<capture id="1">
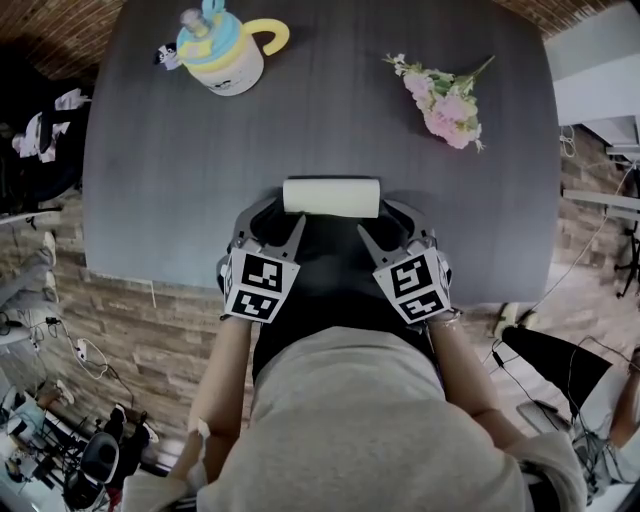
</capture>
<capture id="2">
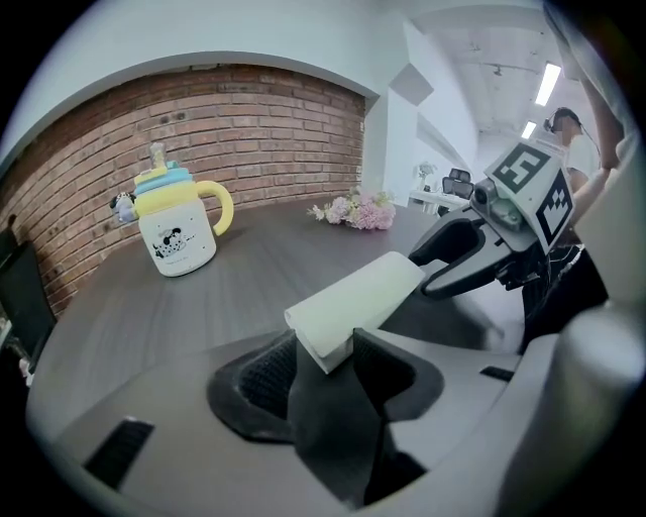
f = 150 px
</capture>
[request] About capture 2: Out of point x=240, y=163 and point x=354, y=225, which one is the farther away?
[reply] Point x=240, y=163, by depth.
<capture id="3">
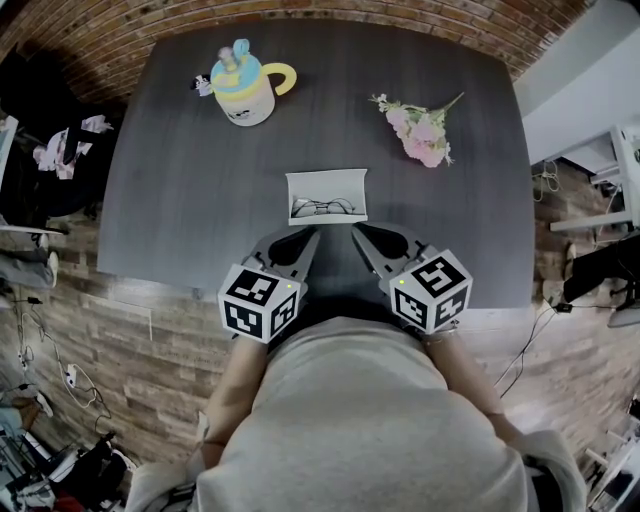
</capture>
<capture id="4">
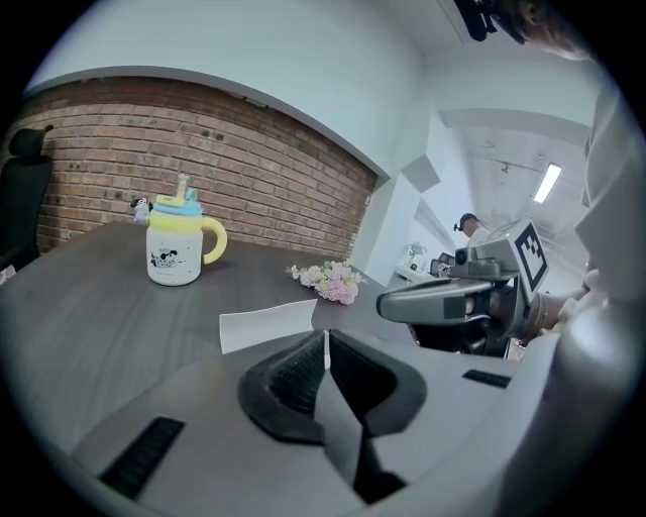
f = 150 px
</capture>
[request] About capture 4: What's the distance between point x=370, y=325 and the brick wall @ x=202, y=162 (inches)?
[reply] roughly 36.5 in
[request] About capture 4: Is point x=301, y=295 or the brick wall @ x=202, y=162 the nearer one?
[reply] The closer one is point x=301, y=295.
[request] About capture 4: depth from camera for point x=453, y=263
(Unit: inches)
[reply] 76.3 in from the camera.
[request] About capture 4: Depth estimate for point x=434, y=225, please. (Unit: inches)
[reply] Around 74.3 in.
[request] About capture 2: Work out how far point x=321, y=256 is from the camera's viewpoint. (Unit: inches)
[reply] It's roughly 10.0 in from the lens.
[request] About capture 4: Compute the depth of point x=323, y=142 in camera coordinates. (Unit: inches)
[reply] Around 30.7 in.
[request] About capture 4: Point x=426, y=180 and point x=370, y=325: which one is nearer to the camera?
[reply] Point x=370, y=325 is closer.
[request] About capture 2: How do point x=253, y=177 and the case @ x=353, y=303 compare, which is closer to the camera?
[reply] The case @ x=353, y=303 is closer to the camera.
